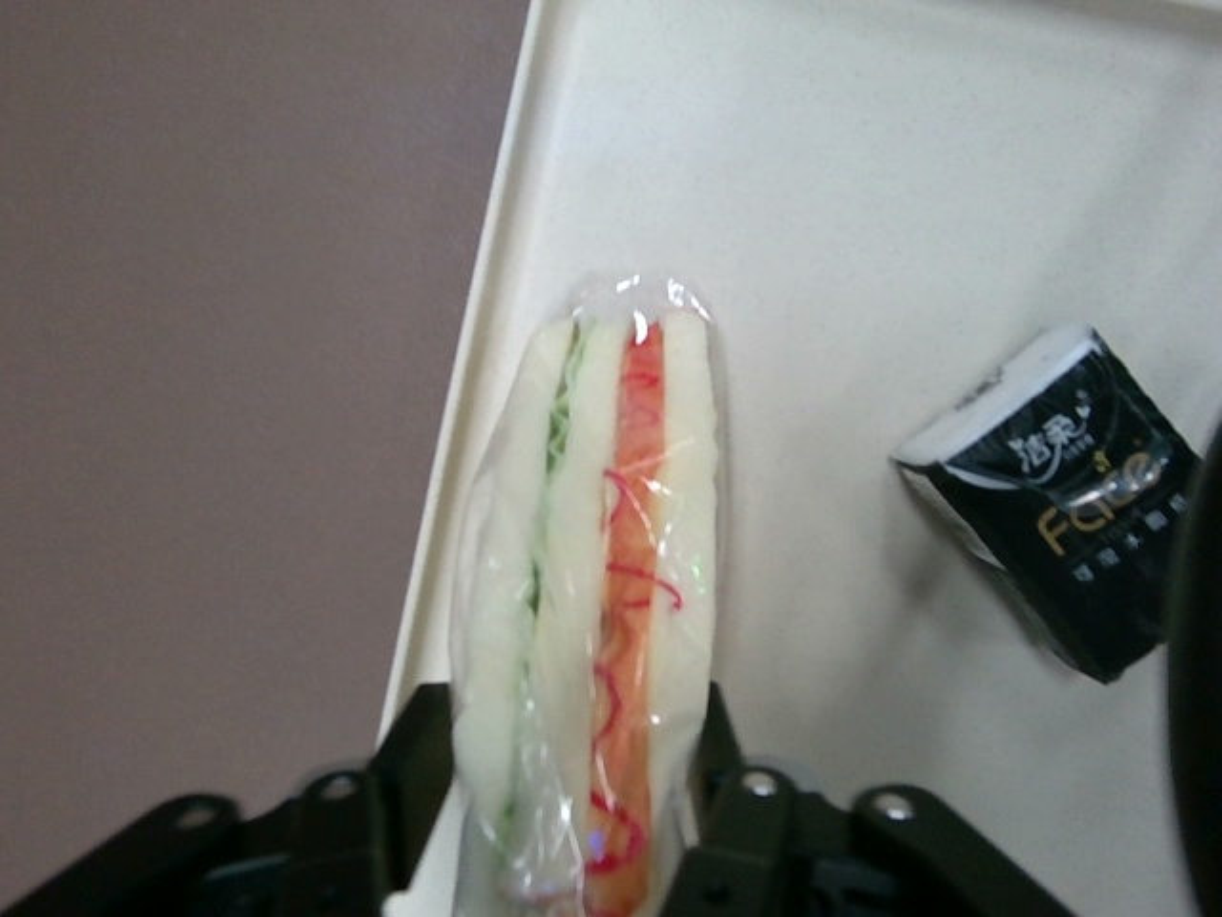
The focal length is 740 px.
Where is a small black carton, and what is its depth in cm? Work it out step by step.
Location: (1056, 499)
Edge pixels: (982, 382), (1162, 605)
Span in the image = √((1162 − 982)² + (605 − 382)²) = 287 px
True span ≈ 6.6 cm
Depth = focal length × true span / span in the image = 740 × 6.6 / 287 = 17.0 cm
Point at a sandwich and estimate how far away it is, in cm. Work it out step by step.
Location: (598, 572)
Edge pixels: (460, 603), (715, 609)
Span in the image = √((715 − 460)² + (609 − 603)²) = 255 px
True span ≈ 5.0 cm
Depth = focal length × true span / span in the image = 740 × 5.0 / 255 = 14.5 cm
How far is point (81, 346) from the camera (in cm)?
21.4
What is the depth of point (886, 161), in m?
0.194
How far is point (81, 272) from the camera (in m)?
0.212
